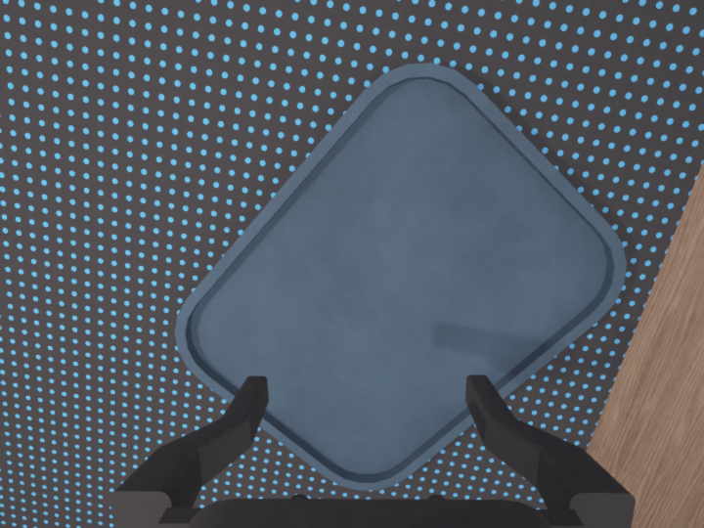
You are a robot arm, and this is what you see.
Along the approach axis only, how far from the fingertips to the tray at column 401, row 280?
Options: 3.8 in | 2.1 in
3.8 in
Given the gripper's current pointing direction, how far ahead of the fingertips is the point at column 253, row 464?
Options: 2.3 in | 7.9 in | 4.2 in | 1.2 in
4.2 in
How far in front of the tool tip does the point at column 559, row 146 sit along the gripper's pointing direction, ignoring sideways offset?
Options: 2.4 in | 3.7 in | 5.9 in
3.7 in
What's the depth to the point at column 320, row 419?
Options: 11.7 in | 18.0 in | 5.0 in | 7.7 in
11.7 in
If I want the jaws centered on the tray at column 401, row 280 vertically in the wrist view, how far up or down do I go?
0.7 in up
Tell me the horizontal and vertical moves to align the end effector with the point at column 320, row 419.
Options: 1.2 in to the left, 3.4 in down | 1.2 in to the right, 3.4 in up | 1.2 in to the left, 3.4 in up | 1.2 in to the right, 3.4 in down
1.2 in to the left, 3.4 in down
